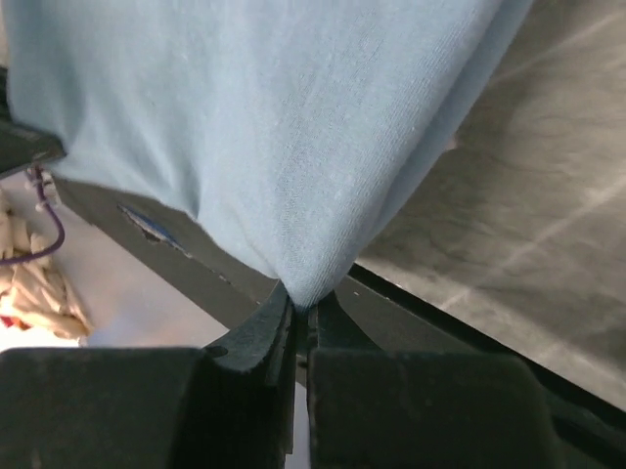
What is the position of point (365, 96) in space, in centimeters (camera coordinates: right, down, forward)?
(1.2, -3.8, 10.7)

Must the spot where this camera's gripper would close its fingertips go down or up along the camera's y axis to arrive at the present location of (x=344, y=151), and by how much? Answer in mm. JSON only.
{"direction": "up", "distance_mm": 42}

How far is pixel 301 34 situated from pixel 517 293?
0.396ft

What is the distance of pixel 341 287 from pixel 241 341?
0.413ft

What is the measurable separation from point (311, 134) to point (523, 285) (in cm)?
9.5

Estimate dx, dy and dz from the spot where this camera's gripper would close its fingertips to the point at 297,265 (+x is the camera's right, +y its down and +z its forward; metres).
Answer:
(-0.002, -0.008, -0.030)

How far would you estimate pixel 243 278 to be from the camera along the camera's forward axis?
256mm

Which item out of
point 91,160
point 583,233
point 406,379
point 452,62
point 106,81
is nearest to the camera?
point 406,379

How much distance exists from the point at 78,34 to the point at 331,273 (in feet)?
0.686

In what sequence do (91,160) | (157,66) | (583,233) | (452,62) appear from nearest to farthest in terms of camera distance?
(452,62)
(583,233)
(157,66)
(91,160)

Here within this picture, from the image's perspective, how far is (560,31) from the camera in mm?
103

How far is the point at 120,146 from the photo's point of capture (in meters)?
0.225

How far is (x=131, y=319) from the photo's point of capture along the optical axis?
453 millimetres

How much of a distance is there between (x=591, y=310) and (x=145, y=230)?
302 mm

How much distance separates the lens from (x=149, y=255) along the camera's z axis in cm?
33.6

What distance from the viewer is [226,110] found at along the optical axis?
0.167 m

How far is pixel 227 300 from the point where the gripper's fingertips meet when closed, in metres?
0.150

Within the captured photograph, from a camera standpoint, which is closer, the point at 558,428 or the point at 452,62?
the point at 452,62

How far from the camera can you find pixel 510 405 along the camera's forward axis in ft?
0.100

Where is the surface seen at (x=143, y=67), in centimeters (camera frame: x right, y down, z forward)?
(-9.2, -8.5, 19.8)

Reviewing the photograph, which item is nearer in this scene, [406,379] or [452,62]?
[406,379]

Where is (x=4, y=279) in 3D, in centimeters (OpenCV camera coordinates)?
(-43.4, 6.5, 52.1)

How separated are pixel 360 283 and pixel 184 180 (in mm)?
109

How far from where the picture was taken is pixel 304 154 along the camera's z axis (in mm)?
119

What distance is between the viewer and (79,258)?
18.78 inches

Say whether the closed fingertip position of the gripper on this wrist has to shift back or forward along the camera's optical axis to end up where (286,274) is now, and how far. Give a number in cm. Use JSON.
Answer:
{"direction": "back", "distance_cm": 2.8}

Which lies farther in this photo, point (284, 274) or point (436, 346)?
point (436, 346)
